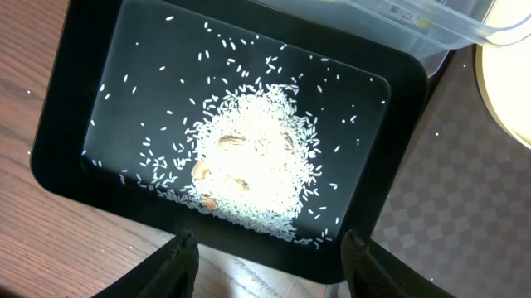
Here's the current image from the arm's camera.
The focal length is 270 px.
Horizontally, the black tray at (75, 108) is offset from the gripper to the left.
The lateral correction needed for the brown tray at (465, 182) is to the right.
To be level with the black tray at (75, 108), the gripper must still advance fifteen centimetres.
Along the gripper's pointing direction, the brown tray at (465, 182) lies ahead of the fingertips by thirteen centimetres.
